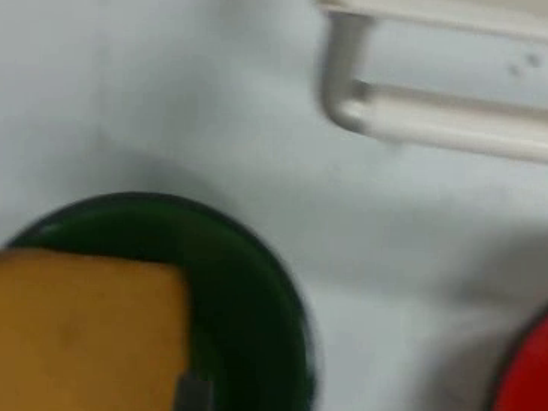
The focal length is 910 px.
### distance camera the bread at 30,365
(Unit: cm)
35.9 centimetres

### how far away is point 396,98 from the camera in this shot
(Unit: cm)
34.0 centimetres

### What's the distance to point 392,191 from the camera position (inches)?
17.9 inches

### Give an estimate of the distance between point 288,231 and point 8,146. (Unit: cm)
14.3 centimetres

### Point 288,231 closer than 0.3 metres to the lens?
nope

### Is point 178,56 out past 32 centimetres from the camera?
yep

